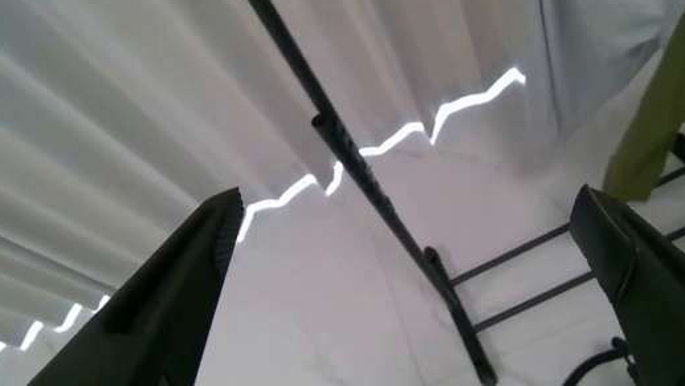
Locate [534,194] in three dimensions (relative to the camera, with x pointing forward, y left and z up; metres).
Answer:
(1.196, -0.549, -0.004)

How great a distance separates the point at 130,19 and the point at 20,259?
88.0 centimetres

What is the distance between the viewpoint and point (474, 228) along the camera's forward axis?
47.91 inches

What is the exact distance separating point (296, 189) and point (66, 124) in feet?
2.310

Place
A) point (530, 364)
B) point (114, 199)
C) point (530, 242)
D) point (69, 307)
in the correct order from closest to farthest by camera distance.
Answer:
1. point (530, 364)
2. point (530, 242)
3. point (114, 199)
4. point (69, 307)

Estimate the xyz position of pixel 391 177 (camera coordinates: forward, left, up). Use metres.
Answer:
(1.462, -0.169, 0.052)

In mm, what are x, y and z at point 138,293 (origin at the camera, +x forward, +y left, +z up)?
(154, 71, -35)

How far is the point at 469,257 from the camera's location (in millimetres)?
1170

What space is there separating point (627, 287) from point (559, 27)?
0.702 m

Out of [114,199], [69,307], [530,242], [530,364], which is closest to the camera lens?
[530,364]

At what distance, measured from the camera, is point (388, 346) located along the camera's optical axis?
1125mm

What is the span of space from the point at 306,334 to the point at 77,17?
38.53 inches

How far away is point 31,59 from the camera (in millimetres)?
1069

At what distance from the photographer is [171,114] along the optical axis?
4.227 ft

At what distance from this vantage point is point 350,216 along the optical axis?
1433 mm

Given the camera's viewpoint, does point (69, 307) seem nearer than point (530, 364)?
No

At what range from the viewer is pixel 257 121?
4.373ft

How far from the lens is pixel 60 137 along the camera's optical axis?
3.966ft

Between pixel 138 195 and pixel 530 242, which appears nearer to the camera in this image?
pixel 530 242

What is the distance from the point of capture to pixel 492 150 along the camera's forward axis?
1343 millimetres

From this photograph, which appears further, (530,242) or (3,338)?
(3,338)

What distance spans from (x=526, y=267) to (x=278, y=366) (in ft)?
2.427

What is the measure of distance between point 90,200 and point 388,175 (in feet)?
3.068
